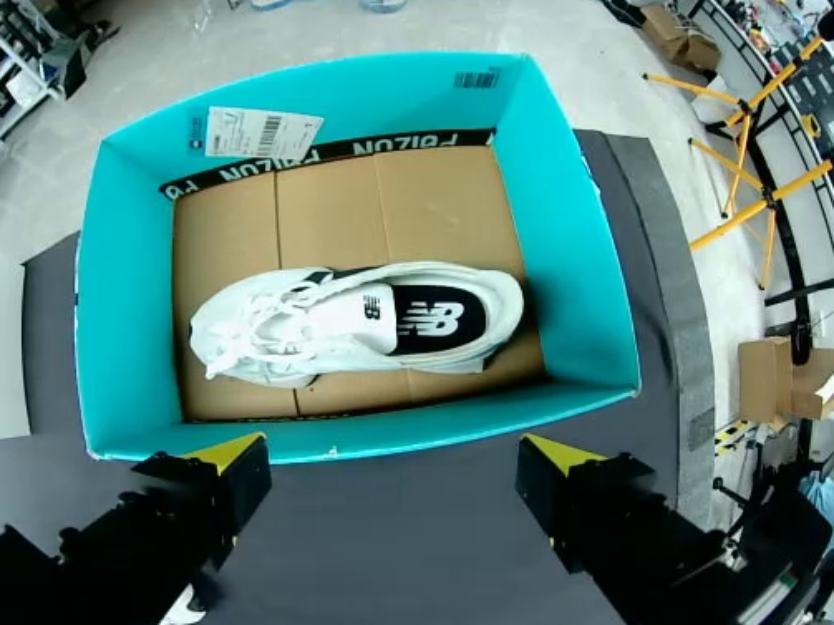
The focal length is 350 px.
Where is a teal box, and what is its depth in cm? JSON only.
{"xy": [420, 92], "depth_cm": 26.7}
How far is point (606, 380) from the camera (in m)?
0.222
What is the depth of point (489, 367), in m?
0.330
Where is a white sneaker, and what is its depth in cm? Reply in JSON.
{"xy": [279, 327], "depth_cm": 25.7}
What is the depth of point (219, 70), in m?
1.324
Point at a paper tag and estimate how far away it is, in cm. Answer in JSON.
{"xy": [239, 133], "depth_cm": 27.8}
